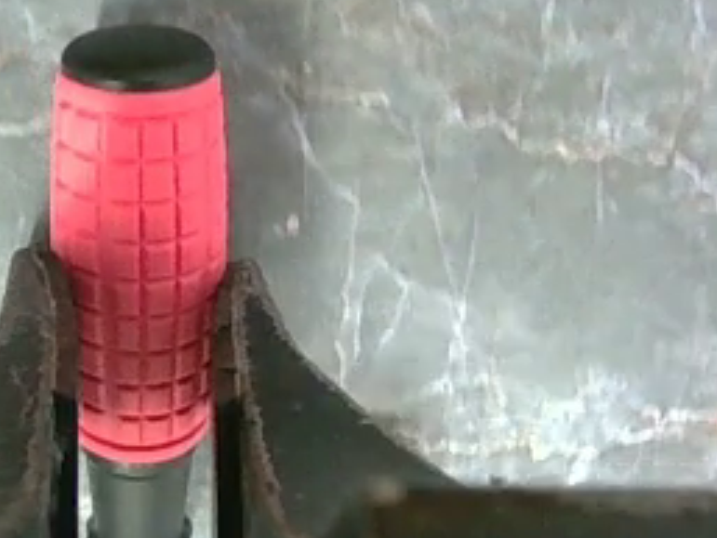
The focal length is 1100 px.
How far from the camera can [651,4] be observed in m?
0.152

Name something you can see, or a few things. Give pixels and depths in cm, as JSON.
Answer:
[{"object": "red screwdriver", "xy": [138, 213], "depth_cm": 12.6}]

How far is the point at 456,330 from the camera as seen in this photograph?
0.168 metres

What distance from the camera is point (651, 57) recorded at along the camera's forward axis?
0.155 m

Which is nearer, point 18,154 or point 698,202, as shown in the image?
point 18,154

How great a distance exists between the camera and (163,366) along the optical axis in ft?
0.450

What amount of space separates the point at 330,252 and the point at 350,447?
72 millimetres

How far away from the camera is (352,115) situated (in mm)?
149

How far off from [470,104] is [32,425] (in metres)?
0.084

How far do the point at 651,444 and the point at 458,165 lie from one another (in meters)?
0.059

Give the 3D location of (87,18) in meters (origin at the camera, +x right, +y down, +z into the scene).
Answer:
(-0.035, -0.032, 0.136)

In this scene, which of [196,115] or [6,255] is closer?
[196,115]

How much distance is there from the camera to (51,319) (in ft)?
0.386

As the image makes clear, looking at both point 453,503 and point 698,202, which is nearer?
point 453,503

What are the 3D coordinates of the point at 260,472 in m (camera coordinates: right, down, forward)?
(-0.007, 0.015, 0.082)

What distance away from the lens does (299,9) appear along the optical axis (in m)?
0.141

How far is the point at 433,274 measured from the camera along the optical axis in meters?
0.163
